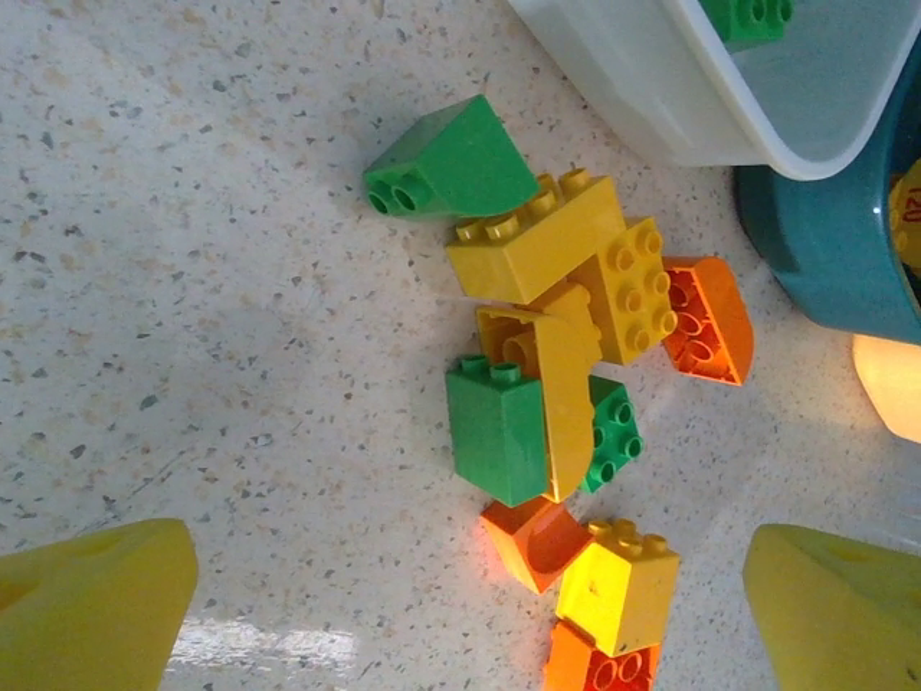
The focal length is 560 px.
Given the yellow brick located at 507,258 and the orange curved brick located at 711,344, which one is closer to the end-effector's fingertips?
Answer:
yellow brick
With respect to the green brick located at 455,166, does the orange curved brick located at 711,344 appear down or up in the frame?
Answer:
down
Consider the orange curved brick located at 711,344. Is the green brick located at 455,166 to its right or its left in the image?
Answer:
left
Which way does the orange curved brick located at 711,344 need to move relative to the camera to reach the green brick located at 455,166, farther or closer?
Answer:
closer
